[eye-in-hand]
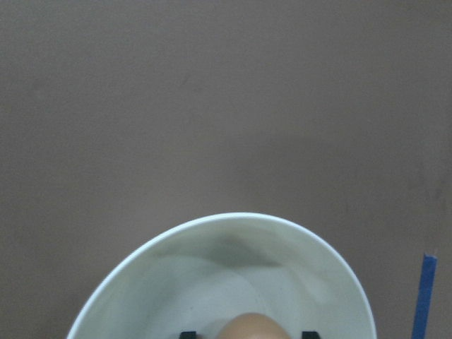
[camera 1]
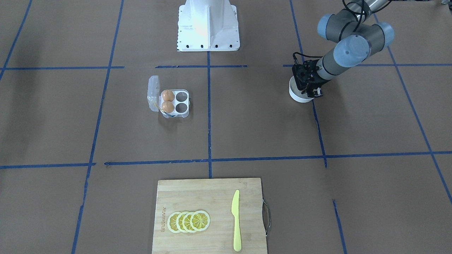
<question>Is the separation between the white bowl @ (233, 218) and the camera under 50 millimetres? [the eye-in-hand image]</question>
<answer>No</answer>
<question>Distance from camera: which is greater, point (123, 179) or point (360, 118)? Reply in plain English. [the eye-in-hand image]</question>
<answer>Point (360, 118) is deeper.</answer>
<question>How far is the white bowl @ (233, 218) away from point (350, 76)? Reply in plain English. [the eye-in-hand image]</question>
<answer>Somewhere around 124 millimetres.</answer>
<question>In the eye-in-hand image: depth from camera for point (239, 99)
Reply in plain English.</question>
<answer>It's roughly 171 millimetres from the lens.</answer>
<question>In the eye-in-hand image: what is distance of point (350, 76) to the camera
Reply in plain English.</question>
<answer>I'd estimate 192 millimetres.</answer>
